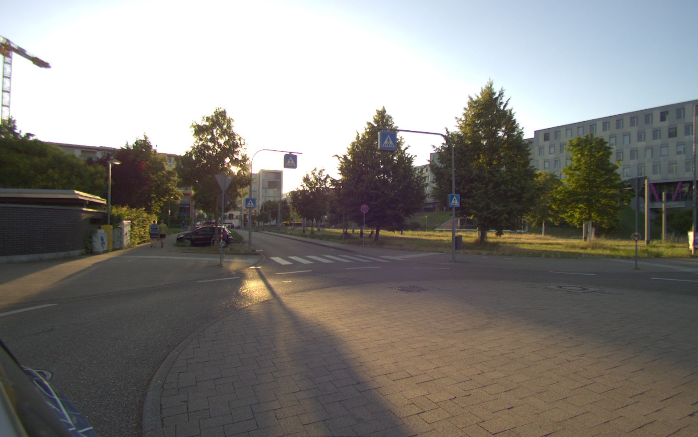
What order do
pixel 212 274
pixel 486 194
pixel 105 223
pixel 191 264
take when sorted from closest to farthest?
pixel 212 274 → pixel 191 264 → pixel 105 223 → pixel 486 194

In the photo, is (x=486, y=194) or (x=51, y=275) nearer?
(x=51, y=275)

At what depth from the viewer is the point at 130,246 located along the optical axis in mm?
21708

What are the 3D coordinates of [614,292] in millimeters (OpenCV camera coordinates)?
(6480, 1743, 8680)

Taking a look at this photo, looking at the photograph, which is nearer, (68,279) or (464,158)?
(68,279)

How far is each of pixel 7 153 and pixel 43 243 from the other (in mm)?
14328

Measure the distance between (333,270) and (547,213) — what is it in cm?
5124

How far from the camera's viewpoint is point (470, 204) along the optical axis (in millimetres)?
22336

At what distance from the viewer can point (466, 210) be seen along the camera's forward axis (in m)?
27.3

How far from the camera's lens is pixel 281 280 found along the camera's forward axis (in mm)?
11754

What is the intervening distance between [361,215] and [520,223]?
37.7 feet

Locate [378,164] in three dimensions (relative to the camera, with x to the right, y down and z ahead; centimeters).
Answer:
(279, -399, 2848)

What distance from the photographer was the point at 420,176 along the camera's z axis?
29587 millimetres

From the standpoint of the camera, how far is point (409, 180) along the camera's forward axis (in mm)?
27419

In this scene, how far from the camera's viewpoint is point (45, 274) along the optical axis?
1114cm

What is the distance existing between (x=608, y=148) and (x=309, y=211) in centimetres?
3039

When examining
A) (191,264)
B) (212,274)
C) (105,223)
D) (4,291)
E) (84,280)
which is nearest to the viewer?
(4,291)

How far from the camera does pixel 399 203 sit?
29.1m

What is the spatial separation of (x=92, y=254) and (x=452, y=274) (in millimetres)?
15690

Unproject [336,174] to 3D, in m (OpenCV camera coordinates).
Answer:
(-0.63, -3.44, 30.13)

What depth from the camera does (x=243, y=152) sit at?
21821mm

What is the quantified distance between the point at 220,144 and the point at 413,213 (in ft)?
50.1

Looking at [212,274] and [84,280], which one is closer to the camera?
[84,280]
